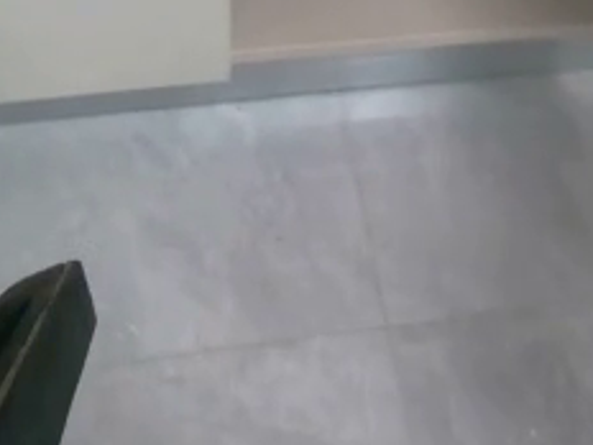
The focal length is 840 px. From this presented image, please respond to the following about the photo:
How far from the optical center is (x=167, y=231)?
2.727ft

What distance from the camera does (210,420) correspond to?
29.98 inches

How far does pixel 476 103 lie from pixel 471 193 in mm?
107

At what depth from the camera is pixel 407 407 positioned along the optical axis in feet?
2.569

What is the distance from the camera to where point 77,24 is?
0.688m

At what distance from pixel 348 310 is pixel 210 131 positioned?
0.762ft

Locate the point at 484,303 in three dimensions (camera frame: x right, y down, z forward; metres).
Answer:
(0.190, 0.082, 0.836)

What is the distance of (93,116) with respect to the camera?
86.6 centimetres

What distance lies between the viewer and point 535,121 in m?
0.919

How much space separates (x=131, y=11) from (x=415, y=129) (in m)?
0.340

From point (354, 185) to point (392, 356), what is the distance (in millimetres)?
184

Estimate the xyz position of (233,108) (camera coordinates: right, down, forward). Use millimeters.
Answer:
(-65, -116, 886)

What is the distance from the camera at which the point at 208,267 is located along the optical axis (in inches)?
32.38

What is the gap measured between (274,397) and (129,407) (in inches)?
5.31

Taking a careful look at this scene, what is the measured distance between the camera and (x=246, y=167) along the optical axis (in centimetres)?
86.4

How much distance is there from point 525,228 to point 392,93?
203 millimetres

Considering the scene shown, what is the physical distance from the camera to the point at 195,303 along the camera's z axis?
31.79 inches

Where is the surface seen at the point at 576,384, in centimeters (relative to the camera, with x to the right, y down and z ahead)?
(27.9, 16.2, 80.7)
